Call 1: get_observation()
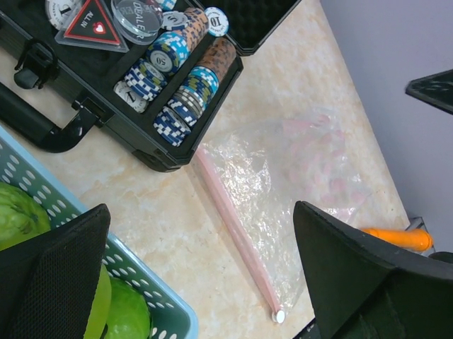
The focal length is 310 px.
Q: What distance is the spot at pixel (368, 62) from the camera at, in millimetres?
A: 825 millimeters.
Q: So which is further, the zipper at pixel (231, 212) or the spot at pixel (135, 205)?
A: The zipper at pixel (231, 212).
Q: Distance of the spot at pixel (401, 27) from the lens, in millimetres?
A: 759 millimeters.
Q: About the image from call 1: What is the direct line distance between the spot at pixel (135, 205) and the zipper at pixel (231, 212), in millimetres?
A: 134 millimeters.
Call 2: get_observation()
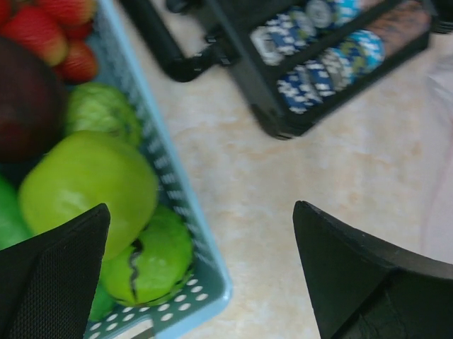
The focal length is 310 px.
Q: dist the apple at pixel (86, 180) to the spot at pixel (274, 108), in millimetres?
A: 180 millimeters.
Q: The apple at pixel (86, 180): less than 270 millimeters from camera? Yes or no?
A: Yes.
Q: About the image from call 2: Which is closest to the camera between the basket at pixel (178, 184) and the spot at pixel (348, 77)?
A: The basket at pixel (178, 184).
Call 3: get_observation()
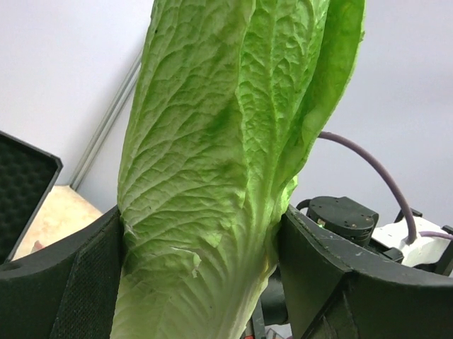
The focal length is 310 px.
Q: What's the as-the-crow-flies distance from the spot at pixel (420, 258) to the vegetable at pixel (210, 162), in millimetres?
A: 465 millimeters.
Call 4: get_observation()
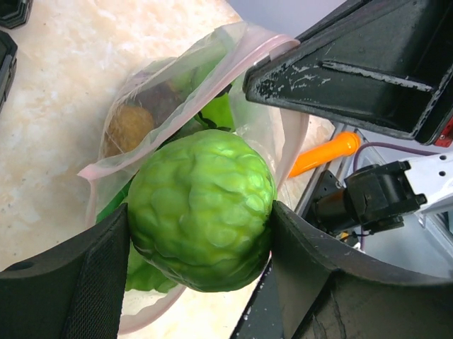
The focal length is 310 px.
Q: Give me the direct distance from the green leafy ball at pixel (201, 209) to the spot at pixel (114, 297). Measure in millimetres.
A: 45 millimeters.
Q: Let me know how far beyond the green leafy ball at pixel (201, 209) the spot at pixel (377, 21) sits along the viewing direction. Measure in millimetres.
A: 21 millimeters.
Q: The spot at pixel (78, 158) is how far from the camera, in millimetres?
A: 323 millimeters.
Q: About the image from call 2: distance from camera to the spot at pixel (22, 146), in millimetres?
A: 168 millimeters.
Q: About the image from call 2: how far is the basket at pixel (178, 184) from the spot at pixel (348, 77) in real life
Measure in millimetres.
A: 190 millimeters.
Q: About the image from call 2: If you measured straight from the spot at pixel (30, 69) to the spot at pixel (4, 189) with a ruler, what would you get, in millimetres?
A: 72 millimeters.
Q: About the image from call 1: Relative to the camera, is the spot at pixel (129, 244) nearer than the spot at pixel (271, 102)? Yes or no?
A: Yes.
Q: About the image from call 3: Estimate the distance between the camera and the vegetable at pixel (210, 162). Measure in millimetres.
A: 97 millimeters.
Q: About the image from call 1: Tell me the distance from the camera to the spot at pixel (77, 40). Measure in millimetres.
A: 286 millimeters.
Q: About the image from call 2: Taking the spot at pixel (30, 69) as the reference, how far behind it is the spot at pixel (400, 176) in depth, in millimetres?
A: 220 millimeters.
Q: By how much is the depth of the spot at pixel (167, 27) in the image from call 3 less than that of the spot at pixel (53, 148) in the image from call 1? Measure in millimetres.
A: 184 millimeters.
